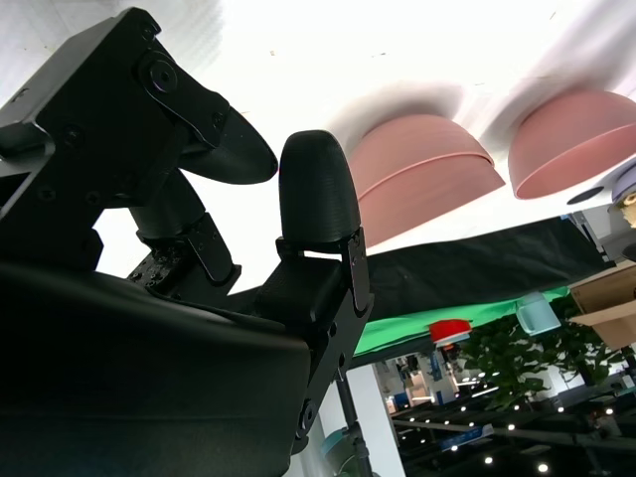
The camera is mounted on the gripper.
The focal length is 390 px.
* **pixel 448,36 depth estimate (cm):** 25.0
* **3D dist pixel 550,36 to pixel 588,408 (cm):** 557.4
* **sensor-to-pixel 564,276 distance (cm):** 93.1
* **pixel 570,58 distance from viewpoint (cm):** 30.8
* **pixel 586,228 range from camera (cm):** 97.4
